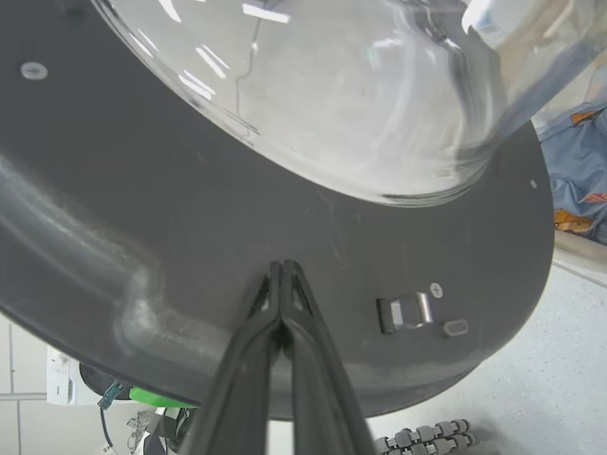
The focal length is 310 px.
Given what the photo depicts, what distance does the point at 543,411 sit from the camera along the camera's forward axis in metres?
0.44

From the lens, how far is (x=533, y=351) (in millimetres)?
472

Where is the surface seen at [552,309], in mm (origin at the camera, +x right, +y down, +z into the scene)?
(367, 121, 470)

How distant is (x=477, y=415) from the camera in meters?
0.50

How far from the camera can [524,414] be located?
454mm

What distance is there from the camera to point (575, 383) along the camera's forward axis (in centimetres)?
42.3

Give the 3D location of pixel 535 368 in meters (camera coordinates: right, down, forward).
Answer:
(0.338, 0.206, 0.462)

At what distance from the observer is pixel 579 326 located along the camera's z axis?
44.1cm

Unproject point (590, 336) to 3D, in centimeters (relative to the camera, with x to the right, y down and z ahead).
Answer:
(38.7, 14.7, 42.7)

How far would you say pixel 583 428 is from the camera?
40.0 cm

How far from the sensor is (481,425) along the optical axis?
0.49 m

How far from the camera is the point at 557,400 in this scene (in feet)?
1.41

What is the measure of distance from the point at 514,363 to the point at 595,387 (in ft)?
0.32
